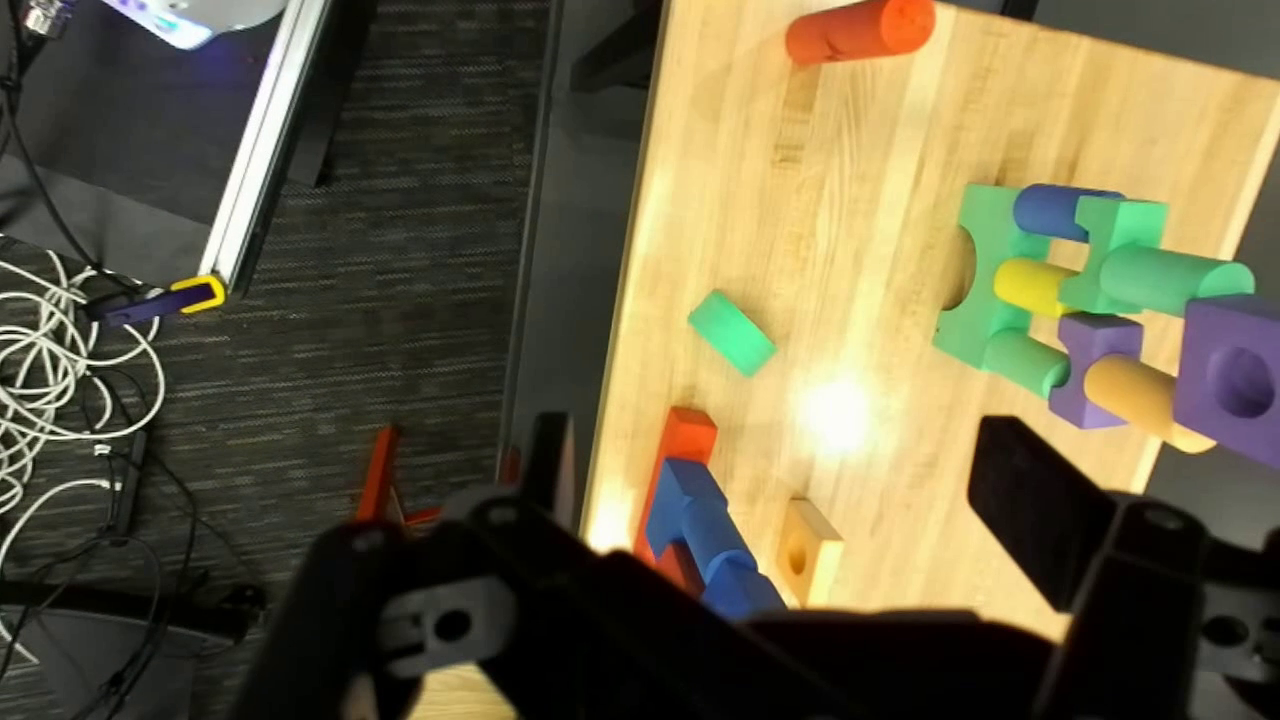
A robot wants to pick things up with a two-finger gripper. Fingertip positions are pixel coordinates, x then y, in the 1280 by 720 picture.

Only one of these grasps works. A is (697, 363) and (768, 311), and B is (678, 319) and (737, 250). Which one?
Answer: A

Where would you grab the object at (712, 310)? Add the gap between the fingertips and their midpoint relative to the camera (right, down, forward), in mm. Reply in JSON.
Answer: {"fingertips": [[706, 357], [752, 311]], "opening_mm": 56, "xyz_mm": [77, -22, 637]}

